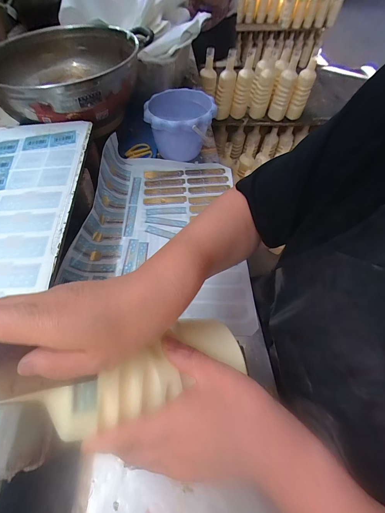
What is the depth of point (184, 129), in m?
0.515
